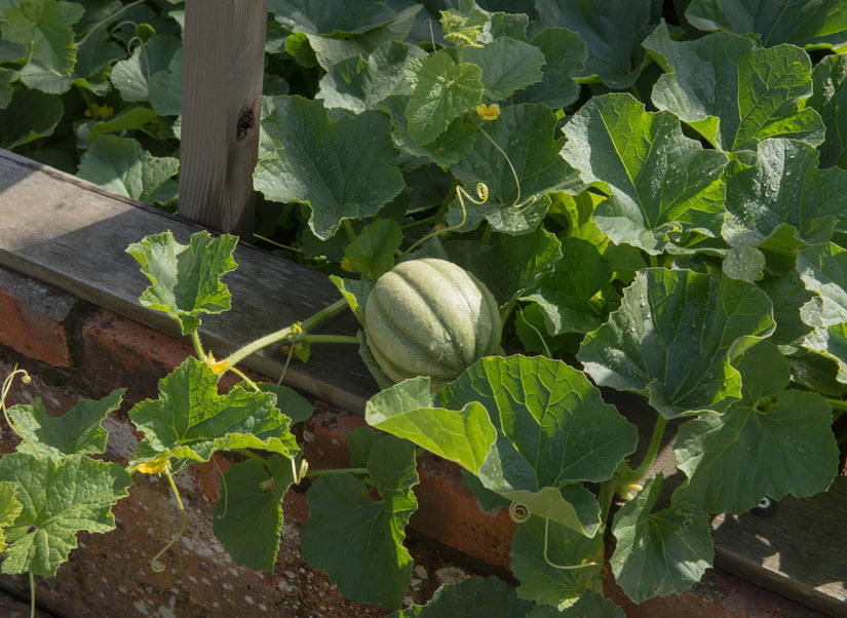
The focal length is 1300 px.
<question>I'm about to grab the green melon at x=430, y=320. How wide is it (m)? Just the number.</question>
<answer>0.120</answer>
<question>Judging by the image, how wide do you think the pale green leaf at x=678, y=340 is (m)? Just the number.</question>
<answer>0.168</answer>
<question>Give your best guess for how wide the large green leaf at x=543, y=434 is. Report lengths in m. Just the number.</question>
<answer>0.167</answer>
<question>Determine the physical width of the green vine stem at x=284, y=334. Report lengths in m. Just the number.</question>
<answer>0.010</answer>
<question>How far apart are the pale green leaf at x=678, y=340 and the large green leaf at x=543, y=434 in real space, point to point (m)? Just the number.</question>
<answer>0.150</answer>
